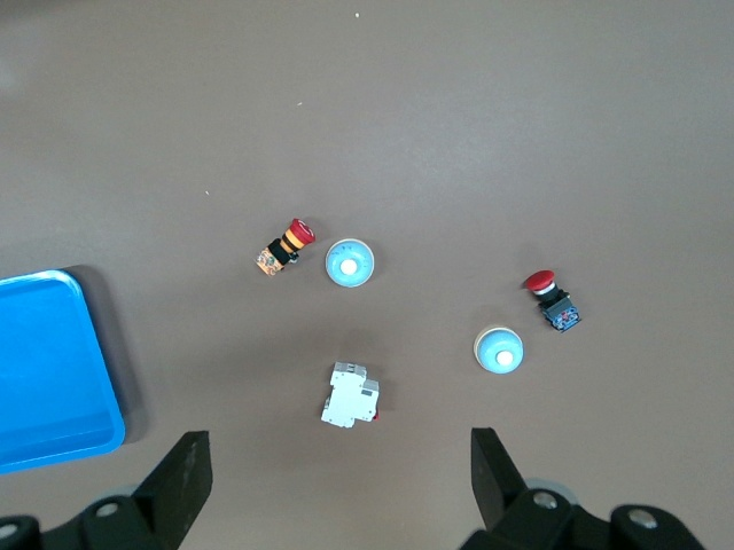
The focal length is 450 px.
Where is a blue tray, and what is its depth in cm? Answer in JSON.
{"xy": [60, 411], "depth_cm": 63.2}
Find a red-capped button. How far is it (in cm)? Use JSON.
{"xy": [541, 280], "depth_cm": 56.3}
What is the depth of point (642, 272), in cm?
58.7
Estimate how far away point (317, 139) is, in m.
0.568
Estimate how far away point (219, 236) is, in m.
0.591
